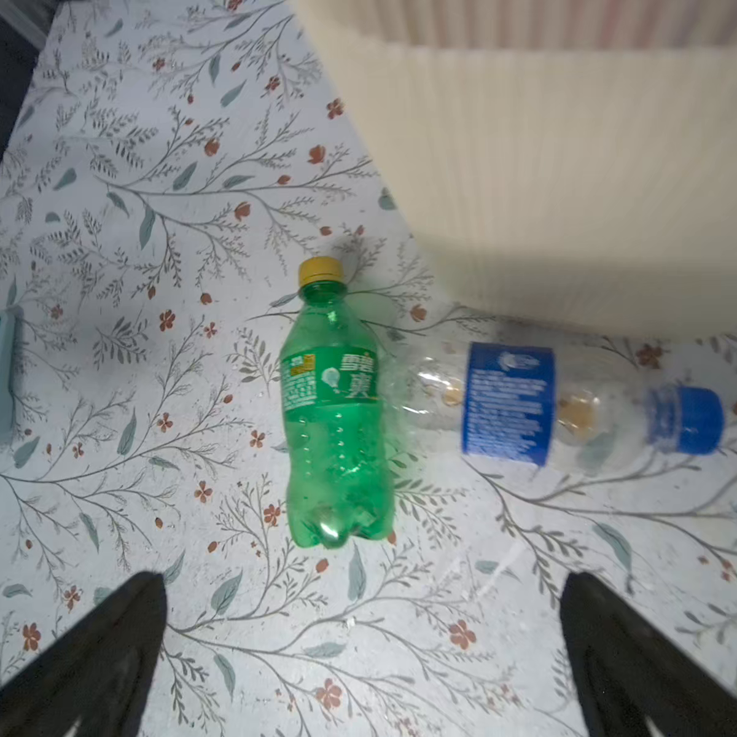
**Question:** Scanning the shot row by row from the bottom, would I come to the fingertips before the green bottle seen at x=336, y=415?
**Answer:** Yes.

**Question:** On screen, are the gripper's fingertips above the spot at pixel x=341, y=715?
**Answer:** Yes.

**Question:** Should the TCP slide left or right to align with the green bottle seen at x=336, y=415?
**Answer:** Left.

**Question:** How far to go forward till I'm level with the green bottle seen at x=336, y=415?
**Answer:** ~4.8 inches.

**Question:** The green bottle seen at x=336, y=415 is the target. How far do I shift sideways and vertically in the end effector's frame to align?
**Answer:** Left: 0.5 inches / down: 1.4 inches.

